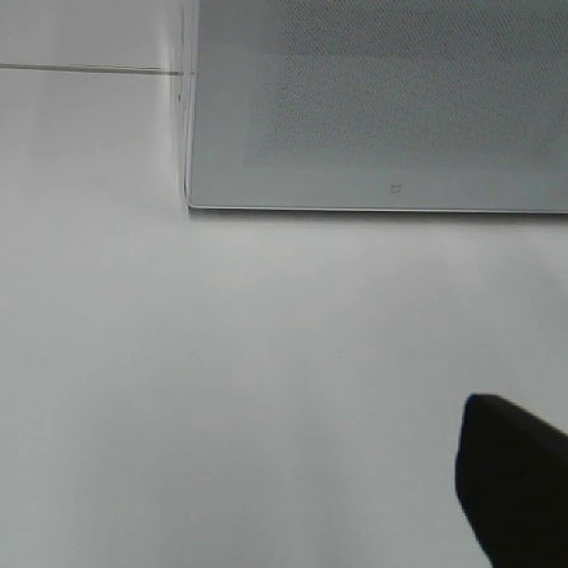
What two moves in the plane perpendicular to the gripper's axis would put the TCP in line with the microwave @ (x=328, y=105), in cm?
9.0 centimeters to the right / 2.8 centimeters up

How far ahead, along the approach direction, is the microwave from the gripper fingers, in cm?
approx. 36.5 centimeters

